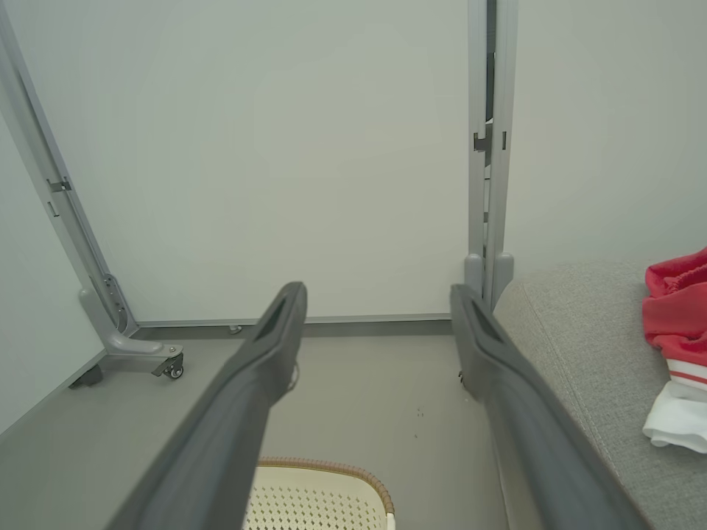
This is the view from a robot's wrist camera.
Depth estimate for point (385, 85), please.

699 millimetres

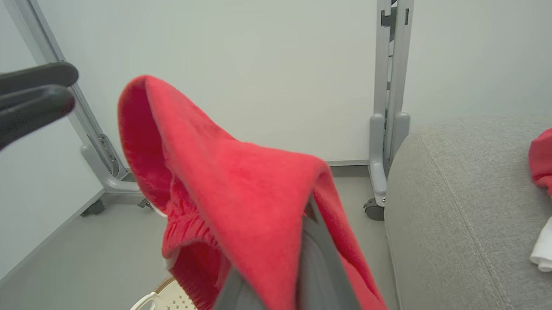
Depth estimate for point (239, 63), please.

746 millimetres

